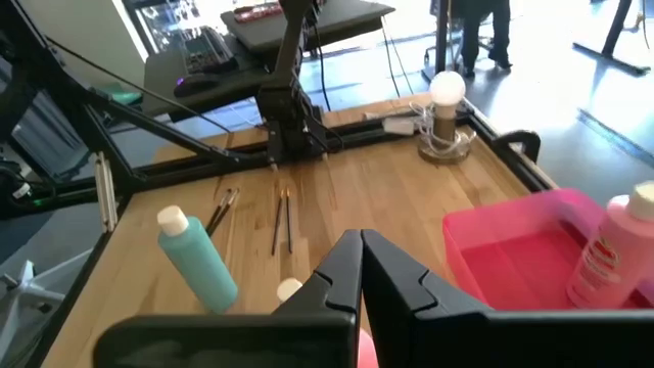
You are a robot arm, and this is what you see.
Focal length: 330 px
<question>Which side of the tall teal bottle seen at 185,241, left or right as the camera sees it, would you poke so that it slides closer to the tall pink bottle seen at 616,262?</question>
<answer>left</answer>
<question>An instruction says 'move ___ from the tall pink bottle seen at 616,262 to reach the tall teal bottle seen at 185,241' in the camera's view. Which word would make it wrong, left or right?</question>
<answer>right</answer>
